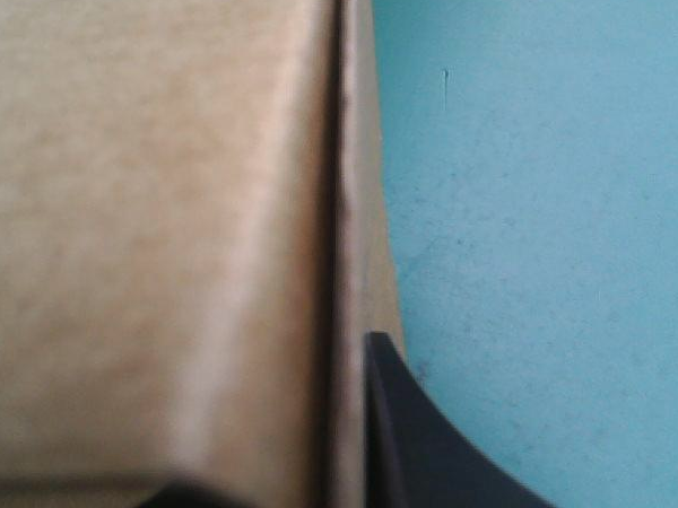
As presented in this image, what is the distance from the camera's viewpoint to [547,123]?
9.71 inches

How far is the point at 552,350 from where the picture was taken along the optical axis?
0.22m

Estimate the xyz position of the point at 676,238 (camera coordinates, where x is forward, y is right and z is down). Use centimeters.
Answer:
(22.3, 13.3, -0.6)

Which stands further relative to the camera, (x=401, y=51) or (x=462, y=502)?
(x=401, y=51)

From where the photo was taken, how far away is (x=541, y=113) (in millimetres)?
248

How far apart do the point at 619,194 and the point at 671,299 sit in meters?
0.05

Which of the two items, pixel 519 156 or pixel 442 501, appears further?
pixel 519 156

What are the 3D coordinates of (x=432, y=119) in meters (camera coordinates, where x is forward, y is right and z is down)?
(0.257, 0.043, -0.063)

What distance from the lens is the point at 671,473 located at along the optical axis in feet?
0.66

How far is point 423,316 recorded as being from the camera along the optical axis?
9.17 inches

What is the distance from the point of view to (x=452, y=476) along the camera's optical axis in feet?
0.23

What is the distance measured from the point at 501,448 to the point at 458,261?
74 mm

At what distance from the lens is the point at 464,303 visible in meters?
0.23

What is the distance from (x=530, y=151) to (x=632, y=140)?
41 mm

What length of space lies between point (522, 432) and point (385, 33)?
19.2cm

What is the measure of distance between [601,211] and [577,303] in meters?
0.04

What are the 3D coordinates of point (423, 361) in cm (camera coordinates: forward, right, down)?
(22.8, 3.4, 4.3)

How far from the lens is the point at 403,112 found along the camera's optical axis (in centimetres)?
26.0

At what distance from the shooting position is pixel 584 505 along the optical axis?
0.20 meters

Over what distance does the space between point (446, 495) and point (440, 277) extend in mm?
173
